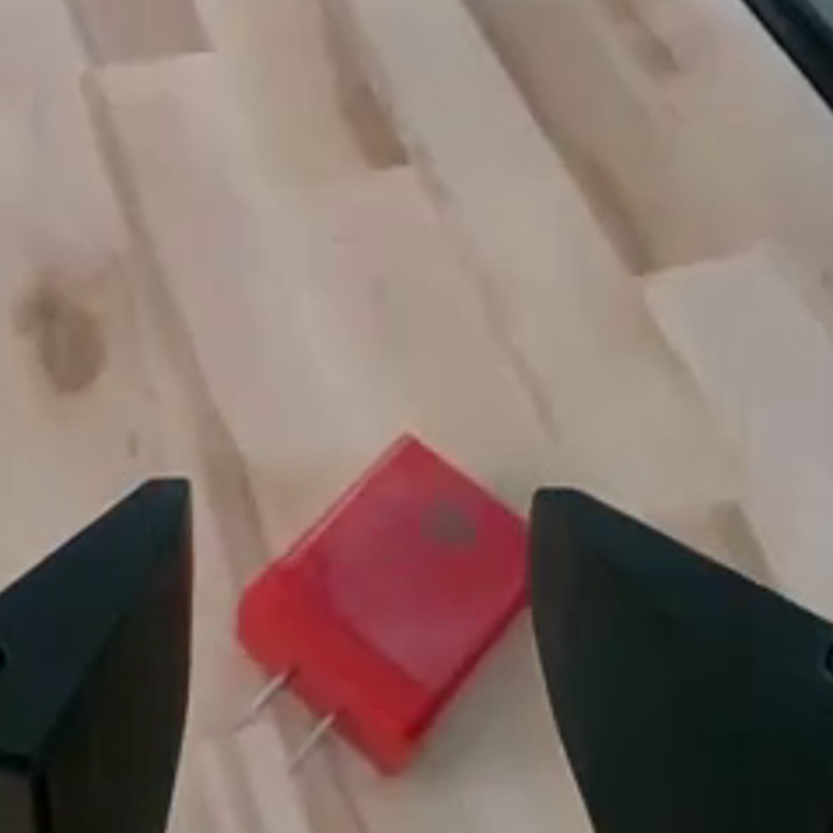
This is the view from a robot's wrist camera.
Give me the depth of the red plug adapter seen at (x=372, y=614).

About 23.2 cm.

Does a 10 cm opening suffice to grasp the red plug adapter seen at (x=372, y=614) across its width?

Yes.

